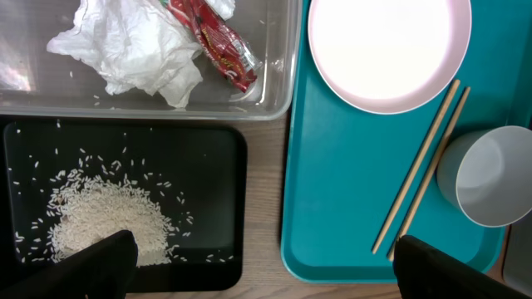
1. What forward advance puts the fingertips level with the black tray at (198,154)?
0.207 m or so.
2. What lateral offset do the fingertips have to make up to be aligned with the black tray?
0.079 m to the left, approximately.
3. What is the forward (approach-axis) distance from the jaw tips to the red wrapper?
Estimated 0.213 m.
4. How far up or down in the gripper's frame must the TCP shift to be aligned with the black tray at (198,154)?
The gripper should go 0.069 m down.
